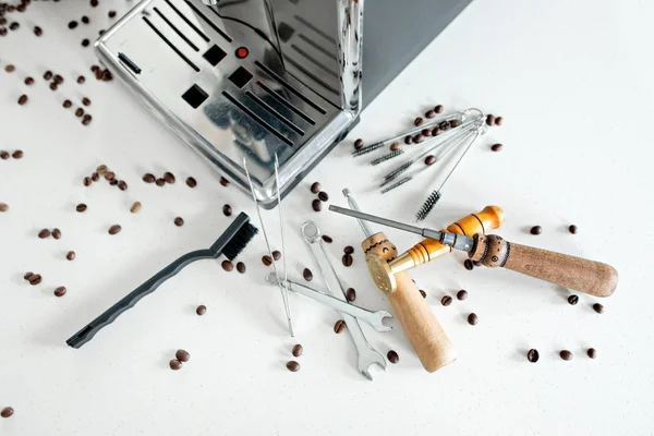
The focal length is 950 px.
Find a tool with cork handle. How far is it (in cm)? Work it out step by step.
Position in the image: (491, 258)
Endpoints: (329, 208), (617, 276)
Apparent span = √((617 − 329)² + (276 − 208)²) = 296 px
True span ≈ 22.1 cm
Distance from the camera = focal length × true span ÷ apparent span = 950 × 22.1 ÷ 296 = 70.9 cm
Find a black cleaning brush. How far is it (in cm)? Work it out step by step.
Position in the image: (216, 250)
Endpoints: (65, 341), (253, 226)
Apparent span = √((253 − 65)² + (341 − 226)²) = 220 px
True span ≈ 17.5 cm
Distance from the camera = focal length × true span ÷ apparent span = 950 × 17.5 ÷ 220 = 75.6 cm
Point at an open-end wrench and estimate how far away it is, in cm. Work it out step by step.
Position in the image: (335, 288)
Endpoints: (305, 222), (372, 379)
Apparent span = √((372 − 305)² + (379 − 222)²) = 171 px
True span ≈ 13.6 cm
Distance from the camera = focal length × true span ÷ apparent span = 950 × 13.6 ÷ 171 = 75.6 cm
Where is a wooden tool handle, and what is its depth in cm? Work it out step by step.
Position in the image: (547, 265)
Endpoints: (475, 246), (617, 283)
Apparent span = √((617 − 475)² + (283 − 246)²) = 147 px
True span ≈ 10.9 cm
Distance from the camera = focal length × true span ÷ apparent span = 950 × 10.9 ÷ 147 = 70.4 cm
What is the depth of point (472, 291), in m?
0.754
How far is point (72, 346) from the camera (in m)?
0.747
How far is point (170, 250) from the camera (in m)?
0.772
